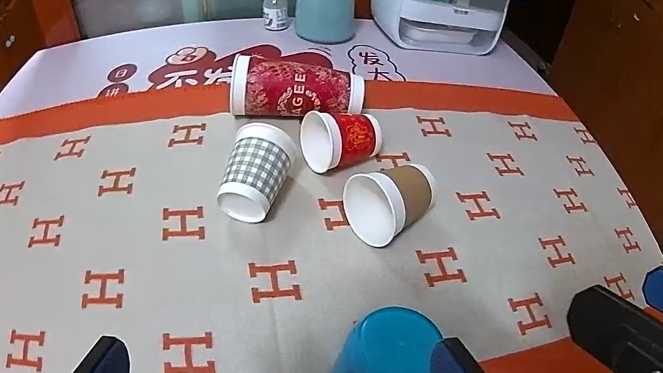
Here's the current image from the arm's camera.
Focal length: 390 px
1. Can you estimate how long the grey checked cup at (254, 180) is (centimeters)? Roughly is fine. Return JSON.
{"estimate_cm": 10}
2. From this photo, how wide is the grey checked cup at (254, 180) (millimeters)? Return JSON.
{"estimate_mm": 61}
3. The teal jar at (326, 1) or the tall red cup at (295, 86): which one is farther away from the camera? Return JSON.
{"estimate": "teal jar"}
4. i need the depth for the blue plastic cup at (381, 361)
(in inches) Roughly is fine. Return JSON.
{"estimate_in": 9}
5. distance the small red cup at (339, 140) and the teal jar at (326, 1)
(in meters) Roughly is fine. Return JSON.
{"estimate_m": 0.36}
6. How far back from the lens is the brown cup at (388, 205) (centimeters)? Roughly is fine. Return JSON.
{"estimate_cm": 35}
